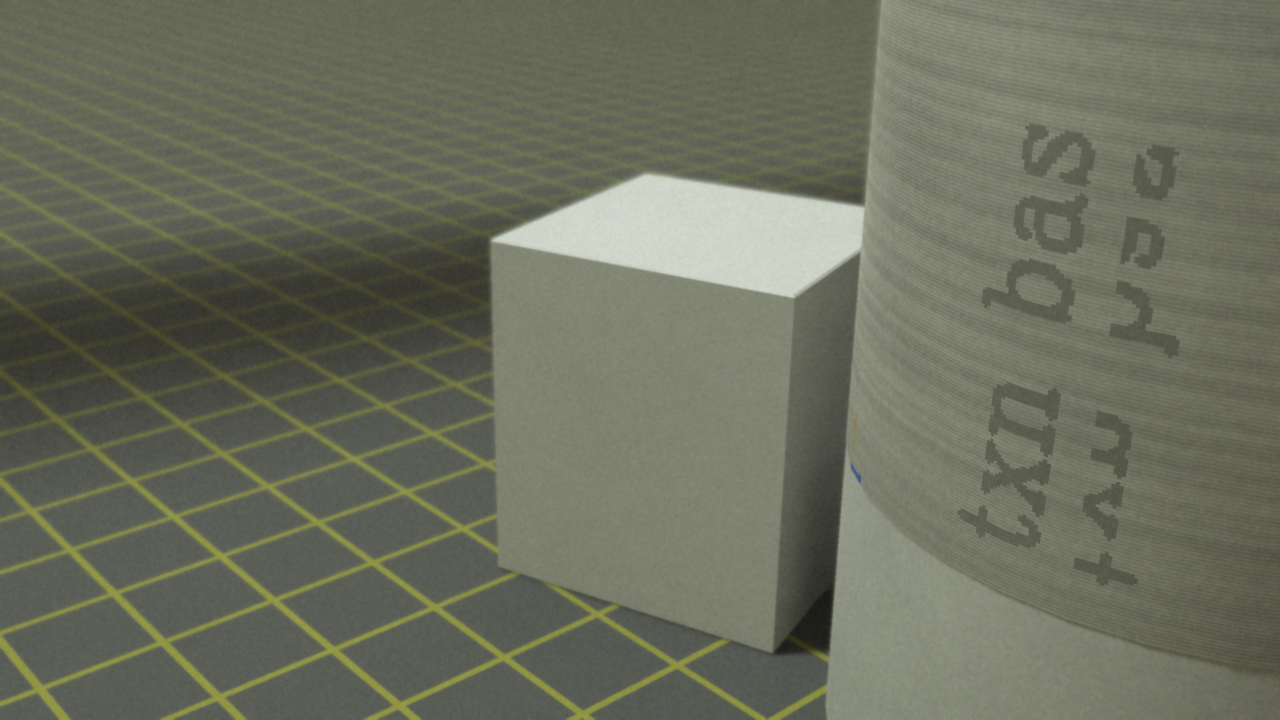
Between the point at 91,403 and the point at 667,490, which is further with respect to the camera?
the point at 91,403

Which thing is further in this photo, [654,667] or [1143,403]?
[654,667]

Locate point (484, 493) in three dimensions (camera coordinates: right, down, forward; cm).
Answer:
(-2.8, 2.4, 24.5)

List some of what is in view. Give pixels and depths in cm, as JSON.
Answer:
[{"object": "block", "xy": [677, 400], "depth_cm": 19.3}]

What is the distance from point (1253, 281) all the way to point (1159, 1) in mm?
25

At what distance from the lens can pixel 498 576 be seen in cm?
21.9

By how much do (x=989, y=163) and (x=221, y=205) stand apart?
333 mm

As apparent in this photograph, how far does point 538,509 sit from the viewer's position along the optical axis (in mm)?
213

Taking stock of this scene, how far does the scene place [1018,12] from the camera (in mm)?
124

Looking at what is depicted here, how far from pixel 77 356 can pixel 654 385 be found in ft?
0.547

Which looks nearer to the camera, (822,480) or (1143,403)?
(1143,403)

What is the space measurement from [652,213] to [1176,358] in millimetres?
106

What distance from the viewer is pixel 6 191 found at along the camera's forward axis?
0.431 m

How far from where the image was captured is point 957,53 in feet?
0.432

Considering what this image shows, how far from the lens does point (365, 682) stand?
0.192 m

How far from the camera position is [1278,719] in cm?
13.0

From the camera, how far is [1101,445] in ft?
0.421

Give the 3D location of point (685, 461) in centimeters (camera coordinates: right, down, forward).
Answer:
(0.7, 1.5, 19.6)
